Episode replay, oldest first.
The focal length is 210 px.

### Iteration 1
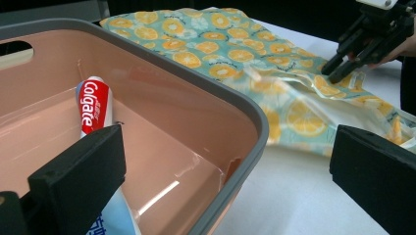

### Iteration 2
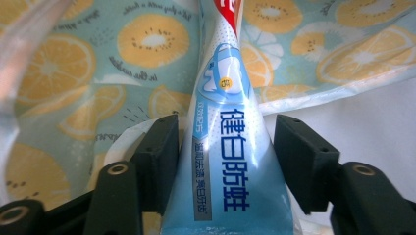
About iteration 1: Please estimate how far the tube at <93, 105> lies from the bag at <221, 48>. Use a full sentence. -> Taking depth into account, the tube at <93, 105> and the bag at <221, 48> are 10.8 inches apart.
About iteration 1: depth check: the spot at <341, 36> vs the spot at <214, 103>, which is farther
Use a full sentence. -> Comparing the spot at <214, 103> and the spot at <341, 36>, the more distant object is the spot at <341, 36>.
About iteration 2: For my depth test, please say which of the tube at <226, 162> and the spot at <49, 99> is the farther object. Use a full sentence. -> For the tube at <226, 162> versus the spot at <49, 99>, the deeper object is the spot at <49, 99>.
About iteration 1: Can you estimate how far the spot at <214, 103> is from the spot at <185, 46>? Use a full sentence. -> Taking depth into account, the spot at <185, 46> and the spot at <214, 103> are 10.2 inches apart.
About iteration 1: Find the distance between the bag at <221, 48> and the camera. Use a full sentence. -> The bag at <221, 48> sits 15.7 inches from the camera.
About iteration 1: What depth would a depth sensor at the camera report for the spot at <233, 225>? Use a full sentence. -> The range from the camera to the spot at <233, 225> is 6.9 inches.
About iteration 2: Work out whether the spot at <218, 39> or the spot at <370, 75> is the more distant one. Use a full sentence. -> Given the spot at <218, 39> and the spot at <370, 75>, the farther one from the lens is the spot at <370, 75>.
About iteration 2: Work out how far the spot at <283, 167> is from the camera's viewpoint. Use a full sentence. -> Along the camera's viewing axis, the spot at <283, 167> is 3.4 inches out.
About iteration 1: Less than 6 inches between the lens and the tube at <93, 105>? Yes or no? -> No
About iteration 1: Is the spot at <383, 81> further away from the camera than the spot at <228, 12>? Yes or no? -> No
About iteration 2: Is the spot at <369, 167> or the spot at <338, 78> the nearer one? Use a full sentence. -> For the spot at <369, 167> versus the spot at <338, 78>, closer to the camera is the spot at <369, 167>.
